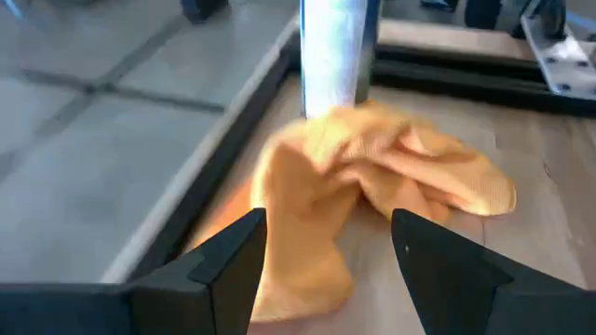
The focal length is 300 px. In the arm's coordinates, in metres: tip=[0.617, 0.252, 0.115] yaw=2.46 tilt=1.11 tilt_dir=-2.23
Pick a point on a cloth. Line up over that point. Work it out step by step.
Cloth: at (371, 153)
Spot straight below the gripper: (325, 306)
Gap right in the picture ≈ 0.035 m
Gap up in the picture ≈ 0.086 m
Picture right, in the arm's axes = (cos(yaw), sin(yaw)) = (cos(2.46), sin(2.46)) = (-0.777, 0.630)
Picture up, in the arm's axes = (-sin(yaw), cos(yaw)) = (-0.630, -0.777)
Move = gap right · picture right + gap up · picture up = 0.035 · (-0.777, 0.630) + 0.086 · (-0.630, -0.777) = (-0.081, -0.045) m
New position = tip + move = (0.617, 0.252) + (-0.081, -0.045) = (0.536, 0.207) m
Length of the move = √((-0.081)² + (-0.045)²) = 0.093 m
Lined up before the move (within 0.02 m)? 0.093 ≥ 0.02, so no
